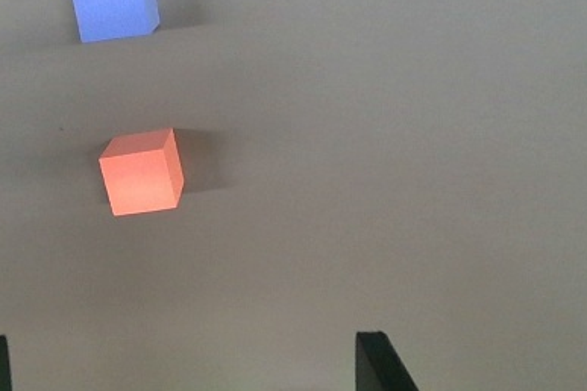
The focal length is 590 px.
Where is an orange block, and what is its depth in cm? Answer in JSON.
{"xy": [138, 164], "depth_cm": 53.9}
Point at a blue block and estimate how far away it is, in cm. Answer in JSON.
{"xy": [116, 2], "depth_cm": 48.8}
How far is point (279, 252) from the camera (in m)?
0.628
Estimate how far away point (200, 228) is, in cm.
62.4
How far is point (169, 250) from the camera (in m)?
0.636
